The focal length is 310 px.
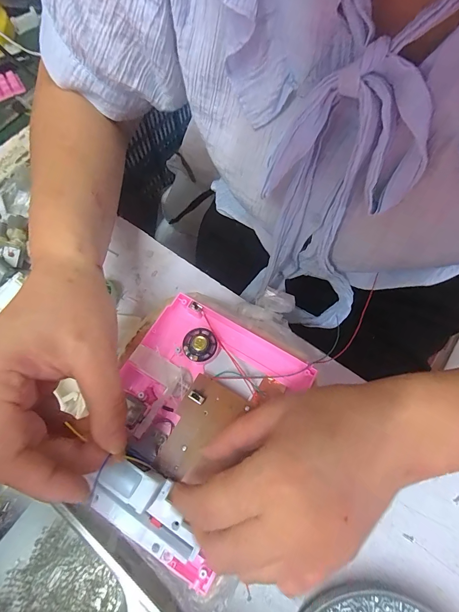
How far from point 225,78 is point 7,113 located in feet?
1.222

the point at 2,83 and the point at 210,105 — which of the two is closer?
the point at 210,105

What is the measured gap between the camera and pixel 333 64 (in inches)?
7.04

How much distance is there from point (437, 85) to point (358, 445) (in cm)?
18.4

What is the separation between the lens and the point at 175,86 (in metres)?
0.258

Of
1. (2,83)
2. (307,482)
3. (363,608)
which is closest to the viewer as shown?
(307,482)

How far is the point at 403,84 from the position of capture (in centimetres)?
16.0

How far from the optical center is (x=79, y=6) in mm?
221

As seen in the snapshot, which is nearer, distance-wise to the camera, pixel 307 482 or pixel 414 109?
pixel 307 482

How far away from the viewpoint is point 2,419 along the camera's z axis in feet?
0.458

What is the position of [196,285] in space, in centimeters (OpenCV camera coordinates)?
(-3.4, -2.2, 32.5)

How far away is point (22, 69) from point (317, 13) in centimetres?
52.0

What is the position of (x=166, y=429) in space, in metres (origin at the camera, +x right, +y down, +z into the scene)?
(-0.048, 0.095, 0.241)

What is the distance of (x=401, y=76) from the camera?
15.8 cm

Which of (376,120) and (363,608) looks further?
(363,608)

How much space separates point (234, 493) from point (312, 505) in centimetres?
3.5

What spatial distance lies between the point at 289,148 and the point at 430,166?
8.3 centimetres

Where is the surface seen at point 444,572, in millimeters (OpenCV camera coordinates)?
(158, 195, 230)

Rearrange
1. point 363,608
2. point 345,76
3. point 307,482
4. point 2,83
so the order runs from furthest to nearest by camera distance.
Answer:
point 2,83
point 363,608
point 345,76
point 307,482

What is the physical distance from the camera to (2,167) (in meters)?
0.379

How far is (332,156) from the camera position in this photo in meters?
0.214

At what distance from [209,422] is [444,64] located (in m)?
0.251

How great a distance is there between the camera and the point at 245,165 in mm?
259
